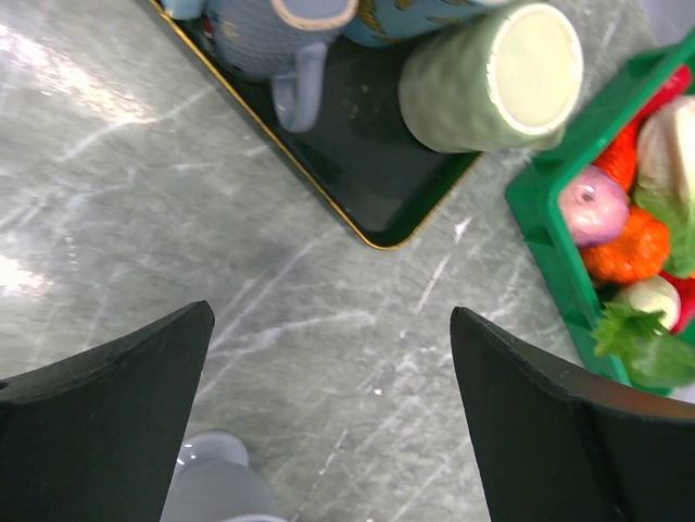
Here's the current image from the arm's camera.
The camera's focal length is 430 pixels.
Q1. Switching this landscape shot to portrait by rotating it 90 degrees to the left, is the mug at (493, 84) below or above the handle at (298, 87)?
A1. above

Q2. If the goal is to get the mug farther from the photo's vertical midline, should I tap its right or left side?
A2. left

